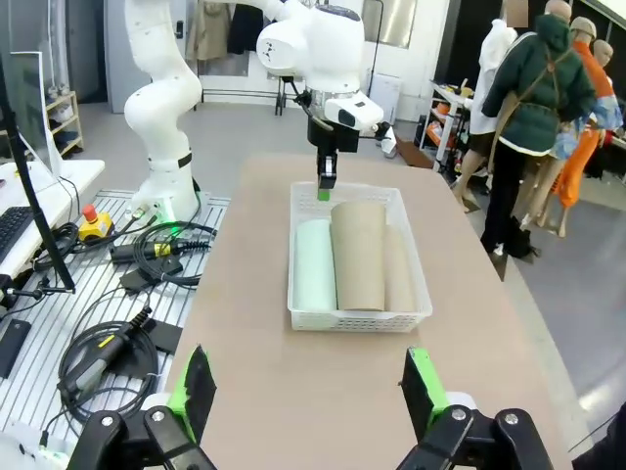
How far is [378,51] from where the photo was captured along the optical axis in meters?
3.510

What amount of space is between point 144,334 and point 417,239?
60.0 centimetres

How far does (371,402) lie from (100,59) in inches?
206.84

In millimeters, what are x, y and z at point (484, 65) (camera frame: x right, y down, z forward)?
(1012, -1080, 1743)

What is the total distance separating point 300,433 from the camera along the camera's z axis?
40.9 centimetres

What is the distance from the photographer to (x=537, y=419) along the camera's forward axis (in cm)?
42.7

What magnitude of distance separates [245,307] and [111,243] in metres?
0.479

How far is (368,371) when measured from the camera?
0.492m

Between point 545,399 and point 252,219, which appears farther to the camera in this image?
point 252,219

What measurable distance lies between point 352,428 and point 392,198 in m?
0.431

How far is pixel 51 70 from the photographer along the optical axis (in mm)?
2354

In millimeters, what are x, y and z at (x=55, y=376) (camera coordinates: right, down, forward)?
(-510, 254, 538)

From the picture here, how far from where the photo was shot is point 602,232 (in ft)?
8.698

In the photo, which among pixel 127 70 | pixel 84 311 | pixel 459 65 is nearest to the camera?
pixel 84 311

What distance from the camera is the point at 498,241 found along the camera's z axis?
82.27 inches

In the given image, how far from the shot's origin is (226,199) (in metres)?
1.050

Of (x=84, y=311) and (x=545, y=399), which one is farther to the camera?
(x=84, y=311)

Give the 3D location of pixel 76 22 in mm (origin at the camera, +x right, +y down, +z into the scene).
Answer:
(-2947, -2808, 3058)

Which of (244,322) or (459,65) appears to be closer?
(244,322)

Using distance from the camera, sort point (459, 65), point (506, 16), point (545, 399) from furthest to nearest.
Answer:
point (459, 65)
point (506, 16)
point (545, 399)

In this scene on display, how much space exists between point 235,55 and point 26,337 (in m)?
3.754

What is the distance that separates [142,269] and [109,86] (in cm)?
373.9

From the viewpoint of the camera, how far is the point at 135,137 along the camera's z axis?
3.033 meters
